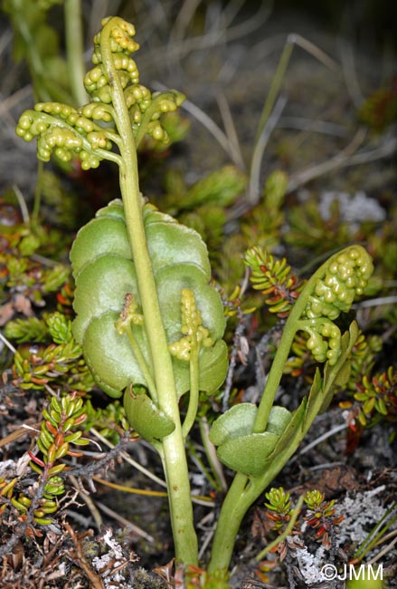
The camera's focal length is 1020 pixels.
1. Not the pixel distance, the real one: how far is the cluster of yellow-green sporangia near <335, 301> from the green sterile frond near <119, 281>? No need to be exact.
4 cm
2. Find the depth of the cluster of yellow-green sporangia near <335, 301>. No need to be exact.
17 cm
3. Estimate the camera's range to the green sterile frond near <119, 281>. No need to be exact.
18 cm
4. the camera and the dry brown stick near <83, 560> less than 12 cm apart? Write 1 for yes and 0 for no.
0
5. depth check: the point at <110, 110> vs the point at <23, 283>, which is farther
the point at <23, 283>
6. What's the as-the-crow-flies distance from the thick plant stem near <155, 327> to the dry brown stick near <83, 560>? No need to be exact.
4 cm
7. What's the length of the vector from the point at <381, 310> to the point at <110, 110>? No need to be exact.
9 cm
